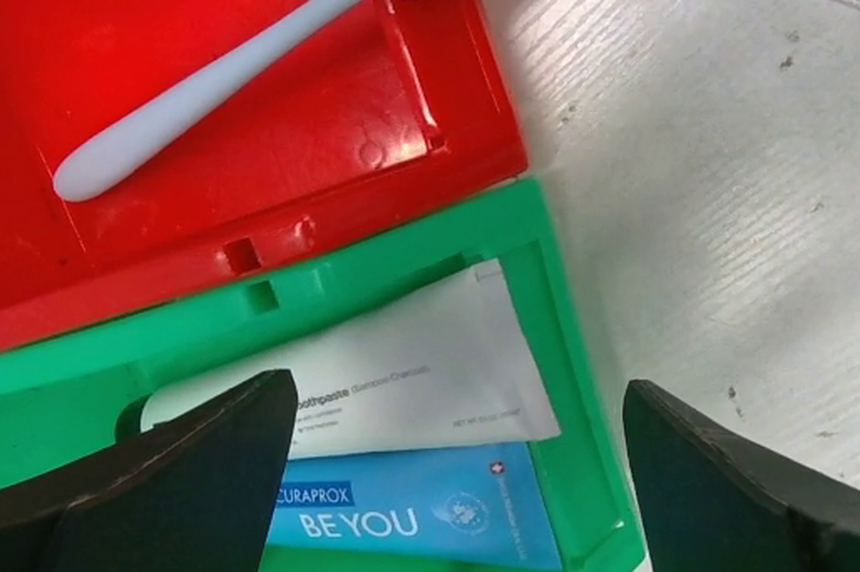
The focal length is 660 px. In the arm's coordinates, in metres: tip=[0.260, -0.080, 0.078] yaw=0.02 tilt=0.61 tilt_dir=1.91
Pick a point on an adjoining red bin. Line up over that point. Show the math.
Adjoining red bin: pixel (82, 7)
Going straight down, the gripper lands at: (478, 357)
Error right in the picture: about -0.138 m
Error up in the picture: about 0.091 m
Picture right, in the arm's axes = (cos(yaw), sin(yaw)) = (cos(0.02), sin(0.02)) = (1.000, 0.020)
Picture up, in the arm's axes = (-sin(yaw), cos(yaw)) = (-0.020, 1.000)
Move = error right * picture right + error up * picture up = -0.138 * (1.000, 0.020) + 0.091 * (-0.020, 1.000) = (-0.140, 0.088) m
Target = tip + move = (0.260, -0.080) + (-0.140, 0.088) = (0.120, 0.008) m
Length of the move = sqrt((-0.140)^2 + 0.088^2) = 0.165 m
Lined up already (within 0.02 m)? 0.165 >= 0.02, so no
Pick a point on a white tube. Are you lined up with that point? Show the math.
White tube: pixel (435, 370)
Going straight down, the gripper lands at: (478, 357)
Error right in the picture: about -0.012 m
Error up in the picture: about -0.006 m
Picture right, in the arm's axes = (cos(yaw), sin(yaw)) = (cos(0.02), sin(0.02)) = (1.000, 0.020)
Picture up, in the arm's axes = (-sin(yaw), cos(yaw)) = (-0.020, 1.000)
Move = error right * picture right + error up * picture up = -0.012 * (1.000, 0.020) + (-0.006) * (-0.020, 1.000) = (-0.012, -0.006) m
Target = tip + move = (0.260, -0.080) + (-0.012, -0.006) = (0.248, -0.086) m
Length of the move = sqrt((-0.012)^2 + (-0.006)^2) = 0.013 m
Lined up (within 0.02 m)? 0.013 < 0.02, so yes
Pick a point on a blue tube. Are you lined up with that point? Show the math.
Blue tube: pixel (460, 504)
Going straight down, the gripper lands at: (478, 357)
Error right in the picture: about -0.006 m
Error up in the picture: about -0.048 m
Picture right, in the arm's axes = (cos(yaw), sin(yaw)) = (cos(0.02), sin(0.02)) = (1.000, 0.020)
Picture up, in the arm's axes = (-sin(yaw), cos(yaw)) = (-0.020, 1.000)
Move = error right * picture right + error up * picture up = -0.006 * (1.000, 0.020) + (-0.048) * (-0.020, 1.000) = (-0.005, -0.048) m
Target = tip + move = (0.260, -0.080) + (-0.005, -0.048) = (0.255, -0.128) m
Length of the move = sqrt((-0.005)^2 + (-0.048)^2) = 0.048 m
Lined up (within 0.02 m)? 0.048 >= 0.02, so no
